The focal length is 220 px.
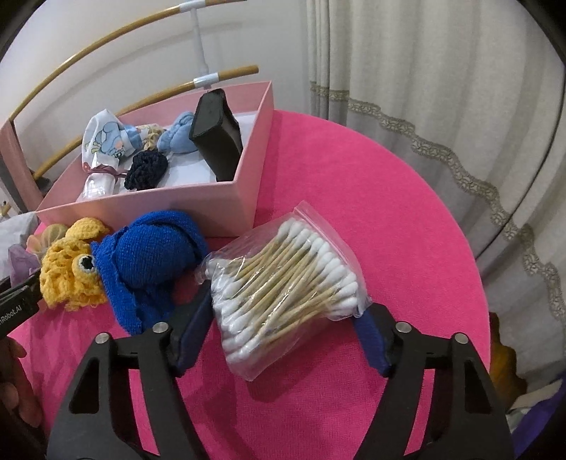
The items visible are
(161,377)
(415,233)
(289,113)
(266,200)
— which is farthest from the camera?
(289,113)

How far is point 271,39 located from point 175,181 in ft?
4.946

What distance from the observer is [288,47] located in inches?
45.35

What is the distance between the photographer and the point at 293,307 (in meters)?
0.095

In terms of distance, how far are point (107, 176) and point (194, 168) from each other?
0.112m

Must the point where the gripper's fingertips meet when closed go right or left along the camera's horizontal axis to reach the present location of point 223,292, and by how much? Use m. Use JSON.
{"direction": "left", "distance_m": 0.029}

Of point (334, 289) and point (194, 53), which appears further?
point (194, 53)

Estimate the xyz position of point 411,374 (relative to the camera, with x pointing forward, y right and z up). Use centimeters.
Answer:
(4.7, 4.1, -4.6)

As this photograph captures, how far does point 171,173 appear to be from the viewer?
0.681 feet

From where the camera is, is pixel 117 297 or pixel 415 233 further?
pixel 415 233

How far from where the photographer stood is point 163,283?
11.6cm

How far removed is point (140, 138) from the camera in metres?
0.241

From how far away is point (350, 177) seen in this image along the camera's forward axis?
0.186 meters

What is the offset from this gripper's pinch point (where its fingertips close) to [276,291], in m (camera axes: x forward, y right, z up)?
(-0.031, -0.003, 0.007)

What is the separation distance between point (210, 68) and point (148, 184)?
1.379m

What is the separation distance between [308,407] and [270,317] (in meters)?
0.055

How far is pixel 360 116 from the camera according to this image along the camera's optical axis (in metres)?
1.046

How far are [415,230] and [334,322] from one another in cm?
9.5

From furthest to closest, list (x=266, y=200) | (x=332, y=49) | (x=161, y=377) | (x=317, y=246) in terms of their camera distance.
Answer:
(x=332, y=49) > (x=266, y=200) > (x=317, y=246) > (x=161, y=377)

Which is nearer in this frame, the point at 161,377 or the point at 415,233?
the point at 161,377

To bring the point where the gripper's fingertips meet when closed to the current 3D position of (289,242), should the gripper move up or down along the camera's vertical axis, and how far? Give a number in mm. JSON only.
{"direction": "up", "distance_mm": 29}

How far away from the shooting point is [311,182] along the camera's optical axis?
0.607 feet

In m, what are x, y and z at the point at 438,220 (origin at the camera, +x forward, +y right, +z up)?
(0.148, 0.131, 0.006)

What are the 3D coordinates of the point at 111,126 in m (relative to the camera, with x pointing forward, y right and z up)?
(0.211, -0.234, 0.141)

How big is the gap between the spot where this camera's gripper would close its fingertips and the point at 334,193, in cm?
8.9

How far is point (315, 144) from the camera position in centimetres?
22.4

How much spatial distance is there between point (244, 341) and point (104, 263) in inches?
3.60
